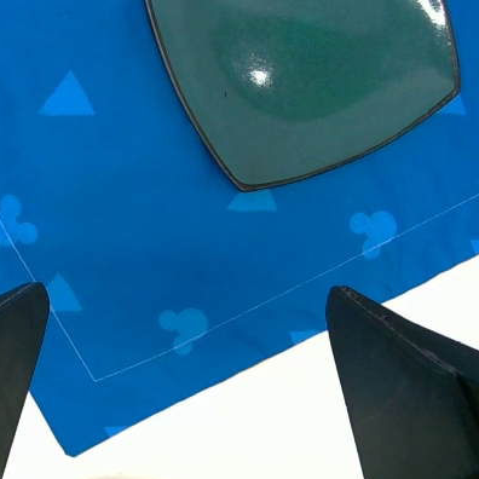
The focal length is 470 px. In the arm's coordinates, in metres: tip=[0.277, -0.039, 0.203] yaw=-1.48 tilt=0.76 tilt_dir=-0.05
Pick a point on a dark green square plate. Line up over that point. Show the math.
Dark green square plate: pixel (307, 51)
Where the gripper would land: (163, 229)
Gap right in the picture ≈ 0.095 m
Gap up in the picture ≈ 0.118 m
Picture right, in the arm's axes = (cos(yaw), sin(yaw)) = (cos(-1.48), sin(-1.48)) = (0.091, -0.996)
Picture up, in the arm's axes = (-sin(yaw), cos(yaw)) = (0.996, 0.091)
Move = gap right · picture right + gap up · picture up = 0.095 · (0.091, -0.996) + 0.118 · (0.996, 0.091) = (0.126, -0.084) m
Target = tip + move = (0.277, -0.039) + (0.126, -0.084) = (0.403, -0.123) m
Length of the move = √(0.126² + (-0.084)²) = 0.151 m
Lined up before the move (within 0.02 m)? 0.151 ≥ 0.02, so no
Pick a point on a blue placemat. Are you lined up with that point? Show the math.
Blue placemat: pixel (0, 63)
Where the gripper would land: (163, 229)
Gap right in the picture ≈ -0.104 m
Gap up in the picture ≈ 0.109 m
Picture right, in the arm's axes = (cos(yaw), sin(yaw)) = (cos(-1.48), sin(-1.48)) = (0.091, -0.996)
Picture up, in the arm's axes = (-sin(yaw), cos(yaw)) = (0.996, 0.091)
Move = gap right · picture right + gap up · picture up = -0.104 · (0.091, -0.996) + 0.109 · (0.996, 0.091) = (0.099, 0.114) m
Target = tip + move = (0.277, -0.039) + (0.099, 0.114) = (0.376, 0.075) m
Length of the move = √(0.099² + 0.114²) = 0.151 m
Lined up (within 0.02 m)? 0.151 ≥ 0.02, so no
